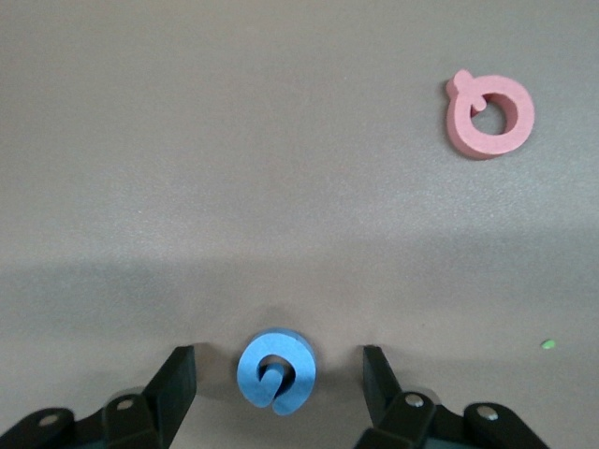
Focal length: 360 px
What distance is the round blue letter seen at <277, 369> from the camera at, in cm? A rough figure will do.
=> 15 cm.
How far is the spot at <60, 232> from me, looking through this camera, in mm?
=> 161 mm.
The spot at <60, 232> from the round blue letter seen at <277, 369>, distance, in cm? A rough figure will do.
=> 11 cm.
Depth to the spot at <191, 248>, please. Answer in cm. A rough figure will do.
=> 16 cm.
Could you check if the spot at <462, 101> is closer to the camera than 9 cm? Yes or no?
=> No.
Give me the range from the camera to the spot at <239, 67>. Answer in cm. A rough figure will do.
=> 16 cm.
